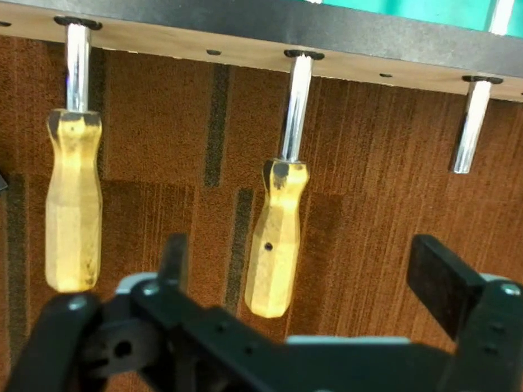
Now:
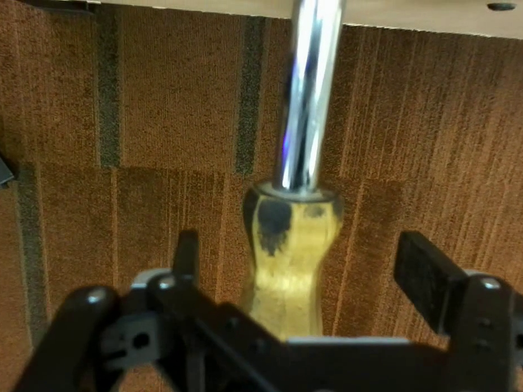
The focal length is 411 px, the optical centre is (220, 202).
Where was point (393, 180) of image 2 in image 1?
[334, 194]
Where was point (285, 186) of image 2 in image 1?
[284, 155]
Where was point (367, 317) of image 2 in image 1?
[315, 314]
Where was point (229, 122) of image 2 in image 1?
[200, 142]
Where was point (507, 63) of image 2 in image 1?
[419, 101]
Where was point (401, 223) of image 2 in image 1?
[341, 230]
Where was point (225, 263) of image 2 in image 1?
[194, 266]
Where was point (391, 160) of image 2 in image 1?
[332, 177]
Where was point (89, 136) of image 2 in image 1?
hidden
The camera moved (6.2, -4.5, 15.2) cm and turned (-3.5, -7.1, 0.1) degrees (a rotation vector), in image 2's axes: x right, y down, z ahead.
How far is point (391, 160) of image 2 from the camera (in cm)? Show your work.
In image 1: (332, 177)
Lens distortion: small
With the camera's turn undone = (332, 177) rotated by (3.5, 7.1, -0.1) degrees = (390, 150)
Shift in y = 150 - 160 = -10 px
Pixels from centre = 150 - 202 = -52 px
Depth = (focal length · move down - pixels from centre · move ahead) / shift = (411 · (-4.5) - (-52) · 15.2) / (-10) = (-1849.5 - (-790.4)) / (-10) = -1059.1 / (-10) = 105.9 cm
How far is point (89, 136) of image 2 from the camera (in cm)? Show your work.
In image 1: hidden, so can't triangulate
Depth by eye ≈ 95.7 cm
